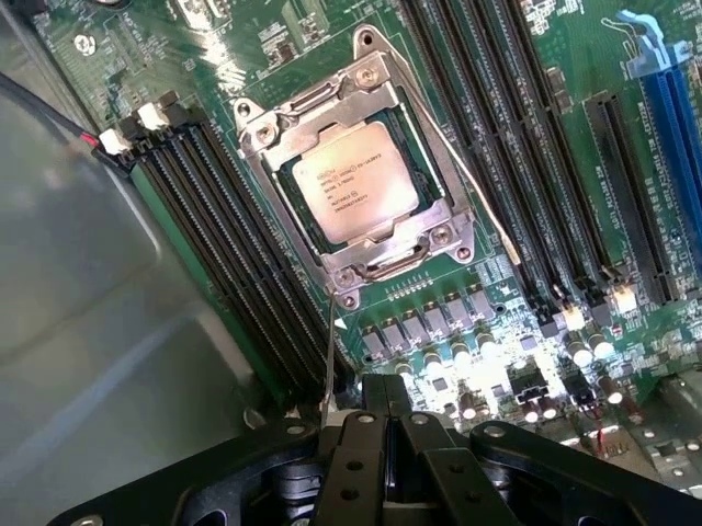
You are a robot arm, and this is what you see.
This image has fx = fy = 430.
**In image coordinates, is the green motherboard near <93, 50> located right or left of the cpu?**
left

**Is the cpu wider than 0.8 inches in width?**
yes

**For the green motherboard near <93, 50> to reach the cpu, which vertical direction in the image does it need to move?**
down

